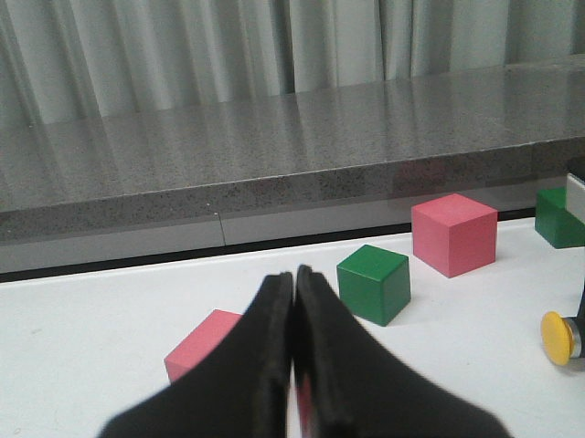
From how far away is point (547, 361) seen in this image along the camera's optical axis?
0.344 meters

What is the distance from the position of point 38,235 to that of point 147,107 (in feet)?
2.180

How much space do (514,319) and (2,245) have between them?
58.8 cm

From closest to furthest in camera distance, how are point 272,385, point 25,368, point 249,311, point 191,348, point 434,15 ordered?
point 272,385
point 249,311
point 191,348
point 25,368
point 434,15

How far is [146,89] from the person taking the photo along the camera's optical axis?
3.741 ft

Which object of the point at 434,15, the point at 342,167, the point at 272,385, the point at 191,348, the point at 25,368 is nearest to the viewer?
the point at 272,385

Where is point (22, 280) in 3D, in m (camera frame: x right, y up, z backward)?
(-0.349, -0.106, -0.582)

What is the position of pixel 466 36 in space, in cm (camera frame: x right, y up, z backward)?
(43.2, 40.4, -112.7)

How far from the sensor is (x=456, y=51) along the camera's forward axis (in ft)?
3.757

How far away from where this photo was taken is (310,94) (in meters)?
1.080

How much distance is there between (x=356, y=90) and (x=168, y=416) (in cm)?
103.8

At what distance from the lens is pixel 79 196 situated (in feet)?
1.827

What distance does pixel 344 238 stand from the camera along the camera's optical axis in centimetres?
58.8

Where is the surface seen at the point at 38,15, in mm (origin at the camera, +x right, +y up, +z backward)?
(-599, 431, -1064)

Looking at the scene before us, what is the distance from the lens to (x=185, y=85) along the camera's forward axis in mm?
1155

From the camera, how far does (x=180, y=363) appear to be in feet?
1.004

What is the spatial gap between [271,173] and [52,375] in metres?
0.300

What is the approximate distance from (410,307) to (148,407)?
0.393m

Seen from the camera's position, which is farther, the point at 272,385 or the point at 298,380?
the point at 298,380

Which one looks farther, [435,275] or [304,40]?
[304,40]

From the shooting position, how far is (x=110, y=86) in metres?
1.125

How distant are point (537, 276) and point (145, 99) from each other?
3.266 feet

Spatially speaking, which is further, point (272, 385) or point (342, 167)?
point (342, 167)
